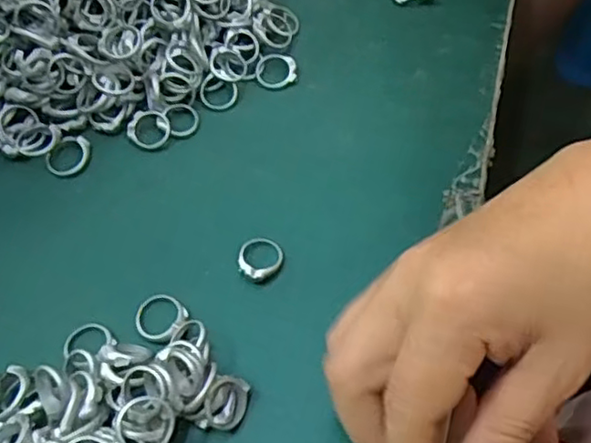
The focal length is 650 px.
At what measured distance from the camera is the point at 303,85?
1.142 ft

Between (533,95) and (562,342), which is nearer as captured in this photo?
(562,342)

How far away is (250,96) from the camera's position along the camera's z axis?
1.137 feet

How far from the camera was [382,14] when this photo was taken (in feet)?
1.235

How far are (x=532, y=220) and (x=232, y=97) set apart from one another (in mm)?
182

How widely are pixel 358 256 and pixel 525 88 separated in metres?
1.056

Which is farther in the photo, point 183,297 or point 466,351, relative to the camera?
point 183,297

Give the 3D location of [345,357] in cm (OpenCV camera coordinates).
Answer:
(1.7, 4.7, 22.3)

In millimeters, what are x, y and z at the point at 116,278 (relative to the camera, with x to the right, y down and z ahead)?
(-80, 26, 295)

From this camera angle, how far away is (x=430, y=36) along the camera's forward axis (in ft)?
1.192

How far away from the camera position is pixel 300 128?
0.335 meters

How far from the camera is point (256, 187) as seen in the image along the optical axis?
31.6 centimetres

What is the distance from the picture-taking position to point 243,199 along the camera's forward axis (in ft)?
1.022

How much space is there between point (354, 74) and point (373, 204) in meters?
0.083

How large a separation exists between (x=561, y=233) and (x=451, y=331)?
0.168 feet

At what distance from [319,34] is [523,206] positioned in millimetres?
188

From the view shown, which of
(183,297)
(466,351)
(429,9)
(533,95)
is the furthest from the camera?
(533,95)

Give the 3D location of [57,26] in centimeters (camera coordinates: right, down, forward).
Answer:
(-11.9, -9.7, 33.0)

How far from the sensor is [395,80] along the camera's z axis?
0.350 m

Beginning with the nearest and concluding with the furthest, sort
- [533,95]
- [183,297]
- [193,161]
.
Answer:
[183,297] < [193,161] < [533,95]

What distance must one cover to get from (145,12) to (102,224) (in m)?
0.124

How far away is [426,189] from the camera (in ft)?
1.024

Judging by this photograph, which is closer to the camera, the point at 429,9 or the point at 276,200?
the point at 276,200
